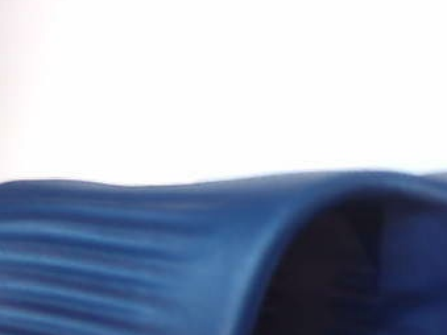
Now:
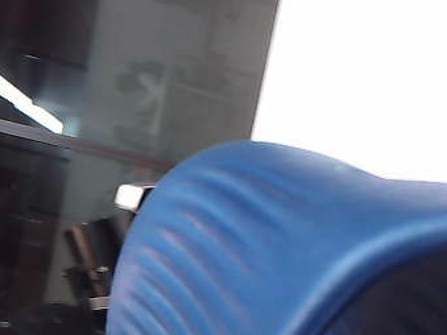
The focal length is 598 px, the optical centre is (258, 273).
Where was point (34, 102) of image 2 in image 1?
out of view
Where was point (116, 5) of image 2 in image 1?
out of view
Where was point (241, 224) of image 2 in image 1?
moved
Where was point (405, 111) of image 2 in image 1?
[89, 88]
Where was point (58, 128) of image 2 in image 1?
out of view
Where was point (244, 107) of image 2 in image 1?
out of view
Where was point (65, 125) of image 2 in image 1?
out of view
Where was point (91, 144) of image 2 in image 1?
out of view
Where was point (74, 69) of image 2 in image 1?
out of view
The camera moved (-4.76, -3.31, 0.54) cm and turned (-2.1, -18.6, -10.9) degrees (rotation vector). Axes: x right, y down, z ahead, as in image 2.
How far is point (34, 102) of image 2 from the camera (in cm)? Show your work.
In image 1: out of view, so can't triangulate
Depth: about 289.8 cm
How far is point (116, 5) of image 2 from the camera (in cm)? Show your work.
In image 1: out of view, so can't triangulate
Depth: about 286.4 cm
